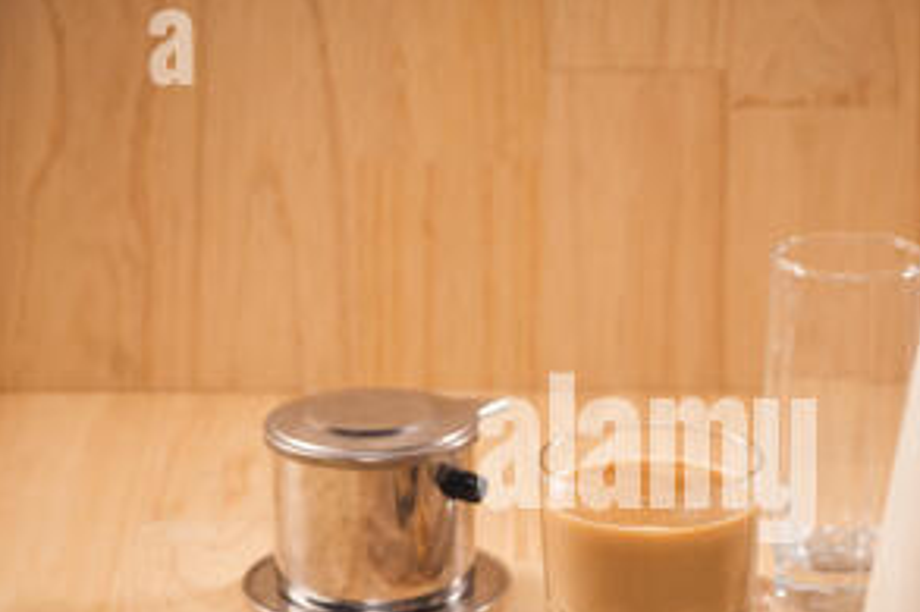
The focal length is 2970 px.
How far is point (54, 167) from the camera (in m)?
1.265
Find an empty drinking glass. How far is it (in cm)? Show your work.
Location: (849, 393)
Endpoints: (821, 610), (852, 233)
Size in the image = sqrt((852 - 821)**2 + (610 - 233)**2) = 378 px
Actual size ~ 13.8 cm
Distance from the camera = focal length * actual size / size in the image = 2970 * 13.8 / 378 = 108.4 cm
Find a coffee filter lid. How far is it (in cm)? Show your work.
Location: (372, 425)
Endpoints: (265, 431), (478, 422)
Size in the image = sqrt((478 - 265)**2 + (431 - 422)**2) = 213 px
Actual size ~ 7.6 cm
Distance from the camera = focal length * actual size / size in the image = 2970 * 7.6 / 213 = 106.0 cm
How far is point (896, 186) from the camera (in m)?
1.270
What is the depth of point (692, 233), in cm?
128.1
